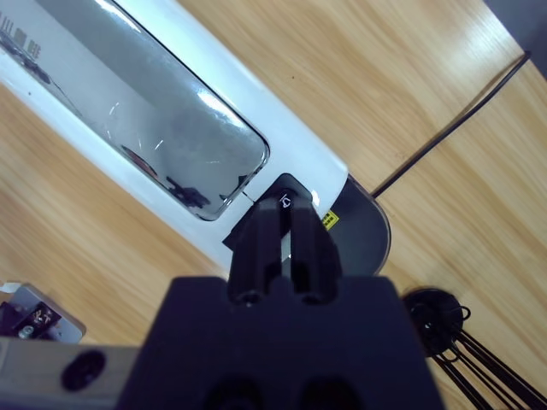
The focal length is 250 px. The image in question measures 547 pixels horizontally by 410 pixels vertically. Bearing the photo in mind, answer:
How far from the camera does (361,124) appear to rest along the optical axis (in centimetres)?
33.0

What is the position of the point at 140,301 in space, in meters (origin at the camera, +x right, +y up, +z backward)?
(-0.197, -0.118, -0.356)

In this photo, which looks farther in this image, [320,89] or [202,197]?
[320,89]

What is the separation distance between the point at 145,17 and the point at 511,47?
17.39 inches

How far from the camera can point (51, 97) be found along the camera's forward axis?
115 mm

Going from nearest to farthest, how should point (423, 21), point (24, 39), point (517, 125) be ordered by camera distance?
point (24, 39) → point (423, 21) → point (517, 125)

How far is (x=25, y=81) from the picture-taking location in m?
0.114

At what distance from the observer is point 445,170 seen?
34.4 centimetres

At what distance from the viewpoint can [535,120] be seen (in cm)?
33.6

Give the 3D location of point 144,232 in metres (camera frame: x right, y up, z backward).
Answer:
(-0.183, -0.021, -0.341)

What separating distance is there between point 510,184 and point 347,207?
32.7 cm

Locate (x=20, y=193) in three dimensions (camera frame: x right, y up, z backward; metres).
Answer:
(-0.344, 0.032, -0.326)

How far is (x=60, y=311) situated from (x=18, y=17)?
14.91 inches

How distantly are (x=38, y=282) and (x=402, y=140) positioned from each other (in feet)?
1.751

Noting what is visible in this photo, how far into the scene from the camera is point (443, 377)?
396 mm

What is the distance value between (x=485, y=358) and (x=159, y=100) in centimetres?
55.0

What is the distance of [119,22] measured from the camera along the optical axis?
0.112 meters

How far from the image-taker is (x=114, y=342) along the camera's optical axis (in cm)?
36.3

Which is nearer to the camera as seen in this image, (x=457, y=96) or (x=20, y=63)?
(x=20, y=63)

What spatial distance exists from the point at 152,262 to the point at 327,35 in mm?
373

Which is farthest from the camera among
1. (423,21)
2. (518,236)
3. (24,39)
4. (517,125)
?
(518,236)

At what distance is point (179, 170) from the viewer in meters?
0.122

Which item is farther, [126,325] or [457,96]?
[126,325]
